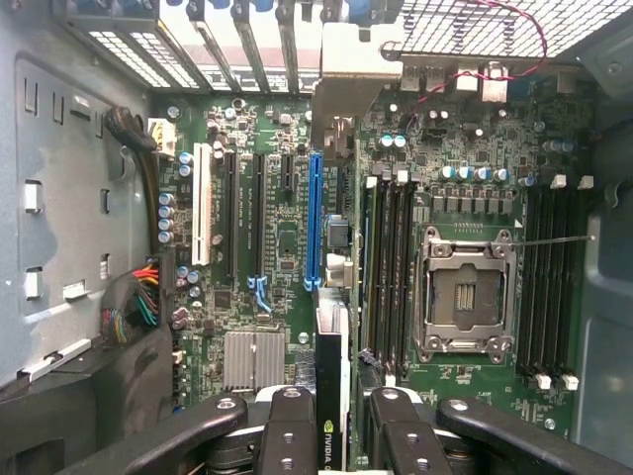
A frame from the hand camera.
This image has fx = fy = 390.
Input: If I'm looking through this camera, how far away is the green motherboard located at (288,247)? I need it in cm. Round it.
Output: Approx. 29 centimeters
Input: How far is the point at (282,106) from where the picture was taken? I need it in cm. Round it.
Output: Approx. 28 centimeters
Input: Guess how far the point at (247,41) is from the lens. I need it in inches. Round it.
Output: Approx. 8 inches
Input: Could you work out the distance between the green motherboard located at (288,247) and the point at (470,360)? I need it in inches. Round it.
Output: Approx. 6 inches
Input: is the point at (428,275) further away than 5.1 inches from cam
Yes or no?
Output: Yes
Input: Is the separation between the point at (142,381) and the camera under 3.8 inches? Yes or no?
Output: No
